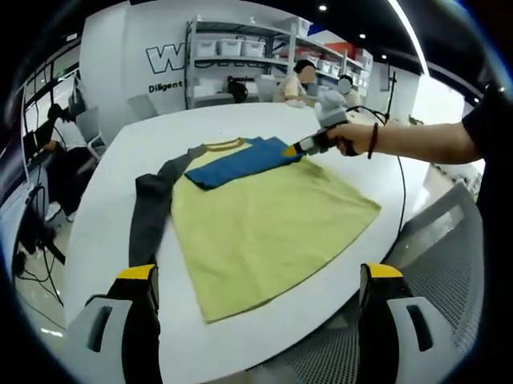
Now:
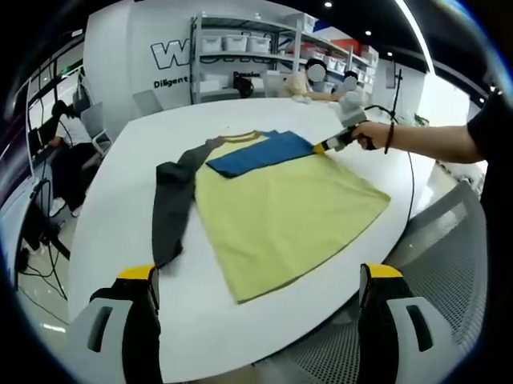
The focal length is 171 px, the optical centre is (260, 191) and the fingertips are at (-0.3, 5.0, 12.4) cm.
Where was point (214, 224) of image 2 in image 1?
[189, 240]
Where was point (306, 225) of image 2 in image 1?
[289, 238]
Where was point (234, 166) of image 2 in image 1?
[213, 176]
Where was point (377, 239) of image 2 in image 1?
[366, 250]
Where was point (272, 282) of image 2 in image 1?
[243, 302]
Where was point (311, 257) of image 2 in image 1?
[288, 276]
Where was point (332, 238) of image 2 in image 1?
[313, 254]
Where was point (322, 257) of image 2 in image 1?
[300, 276]
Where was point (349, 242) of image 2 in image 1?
[332, 258]
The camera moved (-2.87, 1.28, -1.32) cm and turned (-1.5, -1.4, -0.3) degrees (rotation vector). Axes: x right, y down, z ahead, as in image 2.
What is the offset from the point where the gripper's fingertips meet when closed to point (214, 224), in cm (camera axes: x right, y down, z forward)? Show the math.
In image 1: (189, 240)
Lens distortion: too large to triangulate
Depth by eye ~ 24.2 cm
Right of the camera ~ -6.7 cm
Down from the camera ~ 4.8 cm
From the fingertips = (right, down, depth) - fingertips = (-6.7, 4.8, 24.2) - (-0.3, 5.0, 12.4) = (-6.4, -0.2, 11.8) cm
If I closed now, would that point be between the fingertips? no
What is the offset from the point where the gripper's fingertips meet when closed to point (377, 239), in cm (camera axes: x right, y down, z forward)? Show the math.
In image 1: (366, 250)
Lens distortion: too large to triangulate
Depth by eye ~ 22.8 cm
Right of the camera ~ 19.7 cm
Down from the camera ~ 8.0 cm
From the fingertips = (right, down, depth) - fingertips = (19.7, 8.0, 22.8) - (-0.3, 5.0, 12.4) = (20.0, 3.0, 10.4) cm
If I closed now, would that point be between the fingertips? no
